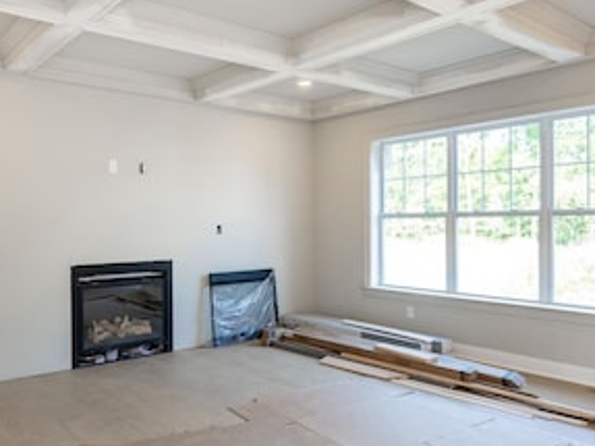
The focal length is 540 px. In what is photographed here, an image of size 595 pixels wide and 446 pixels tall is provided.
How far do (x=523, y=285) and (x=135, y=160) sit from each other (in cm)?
365

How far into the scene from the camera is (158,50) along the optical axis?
4.24m

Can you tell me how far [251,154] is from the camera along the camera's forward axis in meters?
5.98

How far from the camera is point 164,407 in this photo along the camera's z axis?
11.9 feet

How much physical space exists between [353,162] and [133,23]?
11.0 ft

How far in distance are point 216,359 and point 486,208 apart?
2826mm

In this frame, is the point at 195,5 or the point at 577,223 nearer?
the point at 195,5

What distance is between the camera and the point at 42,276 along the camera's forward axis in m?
4.41

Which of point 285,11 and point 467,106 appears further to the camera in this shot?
point 467,106

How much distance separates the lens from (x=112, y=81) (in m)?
4.70

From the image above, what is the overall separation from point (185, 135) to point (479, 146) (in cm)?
282

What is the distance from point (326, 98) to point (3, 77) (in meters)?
3.27

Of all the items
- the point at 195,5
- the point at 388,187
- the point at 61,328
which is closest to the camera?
the point at 195,5

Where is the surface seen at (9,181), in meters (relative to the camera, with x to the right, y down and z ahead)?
(-2.37, -0.34, 4.24)

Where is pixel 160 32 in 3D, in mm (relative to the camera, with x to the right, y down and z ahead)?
(-894, -1223, 3431)

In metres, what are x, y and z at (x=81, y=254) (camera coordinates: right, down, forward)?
(-1.93, 0.28, 4.65)

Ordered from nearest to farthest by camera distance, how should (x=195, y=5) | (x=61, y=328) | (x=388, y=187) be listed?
1. (x=195, y=5)
2. (x=61, y=328)
3. (x=388, y=187)

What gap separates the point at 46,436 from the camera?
122 inches

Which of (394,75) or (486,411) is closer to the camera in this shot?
(486,411)

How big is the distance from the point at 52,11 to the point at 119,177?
209cm

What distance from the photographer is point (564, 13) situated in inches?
153

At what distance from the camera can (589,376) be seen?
14.2 feet

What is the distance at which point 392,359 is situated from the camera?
467 cm
